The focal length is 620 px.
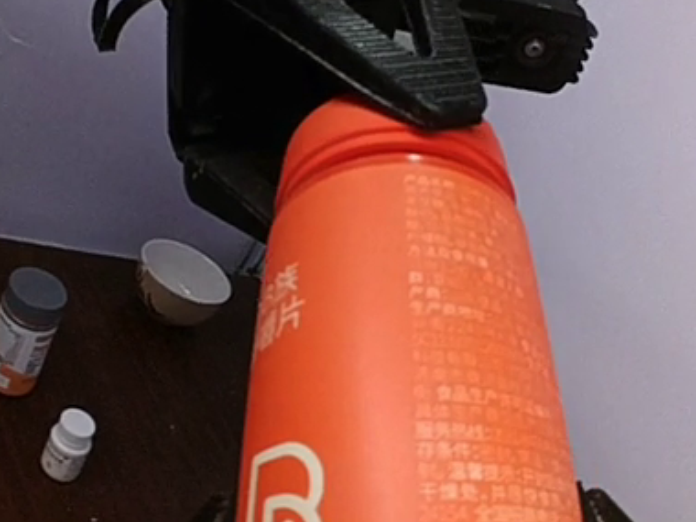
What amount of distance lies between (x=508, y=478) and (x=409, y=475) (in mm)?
13

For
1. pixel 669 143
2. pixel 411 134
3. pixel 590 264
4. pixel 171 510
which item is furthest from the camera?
pixel 590 264

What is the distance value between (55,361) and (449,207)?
55.7 cm

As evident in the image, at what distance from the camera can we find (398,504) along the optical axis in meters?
0.069

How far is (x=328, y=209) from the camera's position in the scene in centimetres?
10.3

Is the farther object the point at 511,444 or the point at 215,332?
the point at 215,332

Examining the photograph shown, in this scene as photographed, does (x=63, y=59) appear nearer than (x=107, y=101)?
Yes

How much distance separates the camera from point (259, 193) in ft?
0.556

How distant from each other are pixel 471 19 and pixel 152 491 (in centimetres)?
46.6

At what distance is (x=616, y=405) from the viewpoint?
634 mm

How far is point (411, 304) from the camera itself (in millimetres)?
87

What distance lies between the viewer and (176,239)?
0.890 m

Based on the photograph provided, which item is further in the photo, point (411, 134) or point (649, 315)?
point (649, 315)

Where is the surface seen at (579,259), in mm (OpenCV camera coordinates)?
(264, 1, 679)

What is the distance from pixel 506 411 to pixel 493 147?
5.9 centimetres

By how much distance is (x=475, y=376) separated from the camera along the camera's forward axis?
8.1cm

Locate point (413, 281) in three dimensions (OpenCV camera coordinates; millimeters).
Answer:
(9, 3, 89)

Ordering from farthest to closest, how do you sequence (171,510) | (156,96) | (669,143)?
(156,96), (669,143), (171,510)

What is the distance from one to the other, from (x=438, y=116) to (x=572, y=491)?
0.220ft

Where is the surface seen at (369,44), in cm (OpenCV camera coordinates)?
(0.4, -4.1, 11.4)

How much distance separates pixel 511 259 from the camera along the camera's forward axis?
3.94 inches

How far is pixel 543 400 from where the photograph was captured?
0.085 meters

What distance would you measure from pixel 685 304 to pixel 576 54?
49.8cm
